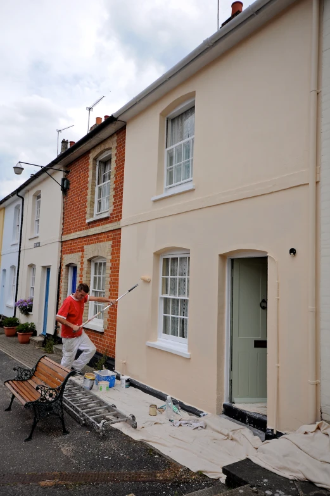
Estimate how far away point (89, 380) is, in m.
6.906
